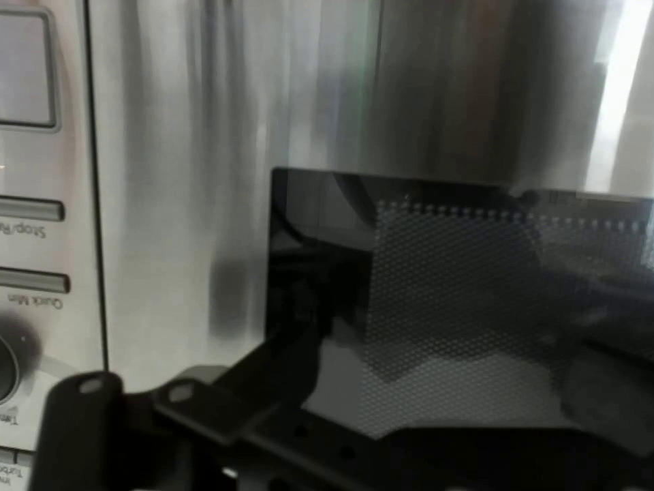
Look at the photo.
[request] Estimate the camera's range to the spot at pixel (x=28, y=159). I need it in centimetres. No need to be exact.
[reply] 14 cm
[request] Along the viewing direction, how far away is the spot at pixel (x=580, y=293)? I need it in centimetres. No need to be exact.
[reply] 14 cm
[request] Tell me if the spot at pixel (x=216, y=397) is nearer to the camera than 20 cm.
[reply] yes
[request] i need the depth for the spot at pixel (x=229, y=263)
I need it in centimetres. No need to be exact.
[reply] 15 cm
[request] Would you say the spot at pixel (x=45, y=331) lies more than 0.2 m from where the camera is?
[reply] no
